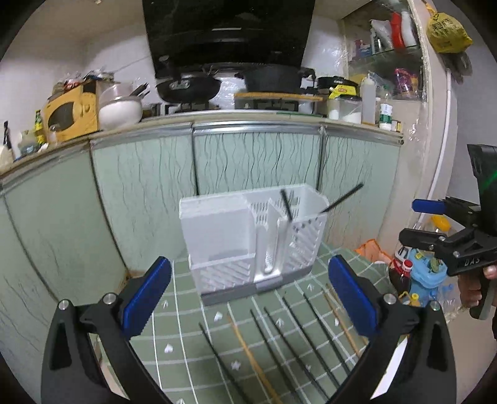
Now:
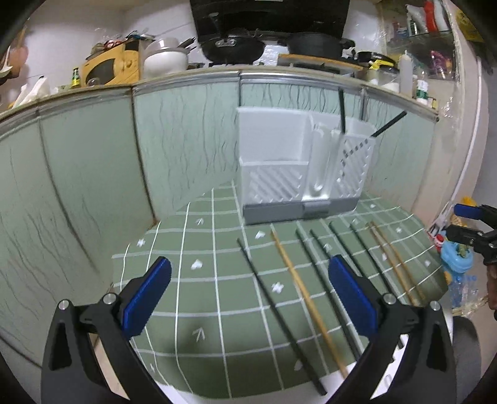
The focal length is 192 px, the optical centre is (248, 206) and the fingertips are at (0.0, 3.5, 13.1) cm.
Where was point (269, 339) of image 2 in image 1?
out of view
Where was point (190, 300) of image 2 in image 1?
[168, 379]
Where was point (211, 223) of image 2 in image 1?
[175, 305]
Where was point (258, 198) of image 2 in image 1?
[212, 287]
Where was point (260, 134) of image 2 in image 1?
[204, 235]
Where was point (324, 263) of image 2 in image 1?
[275, 339]
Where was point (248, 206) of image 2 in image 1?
[203, 294]
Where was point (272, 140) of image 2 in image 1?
[217, 238]
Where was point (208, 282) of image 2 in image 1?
[180, 364]
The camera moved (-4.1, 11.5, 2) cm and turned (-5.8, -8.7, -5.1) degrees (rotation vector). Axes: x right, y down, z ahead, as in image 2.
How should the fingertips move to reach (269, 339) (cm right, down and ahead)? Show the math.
Same point in image 1: out of view, so can't triangulate
Estimated depth ~ 16.3 cm
Right of the camera ~ 2.1 cm
Down from the camera ~ 13.8 cm
From the fingertips = (right, down, depth) - fingertips = (2.1, 13.8, 16.3) - (0.0, 3.5, 13.1) = (2.1, 10.3, 3.2) cm
Between the fingers? no
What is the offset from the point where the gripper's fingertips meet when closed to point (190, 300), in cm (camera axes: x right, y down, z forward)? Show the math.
Same point in image 1: (168, 379)
Lens distortion: too large to triangulate
Estimated depth ~ 19.9 cm
Right of the camera ~ -6.9 cm
Down from the camera ~ 11.1 cm
From the fingertips = (right, down, depth) - fingertips = (-6.9, 11.1, 19.9) - (0.0, 3.5, 13.1) = (-6.9, 7.6, 6.8) cm
Between the fingers? no
